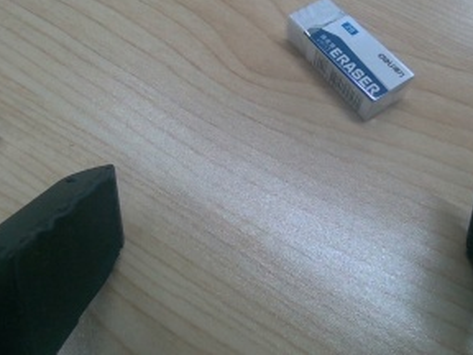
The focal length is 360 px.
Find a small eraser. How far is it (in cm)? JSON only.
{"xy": [368, 74], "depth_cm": 10.9}
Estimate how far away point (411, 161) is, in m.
0.11
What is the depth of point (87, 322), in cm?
8.8
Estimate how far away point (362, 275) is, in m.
0.09
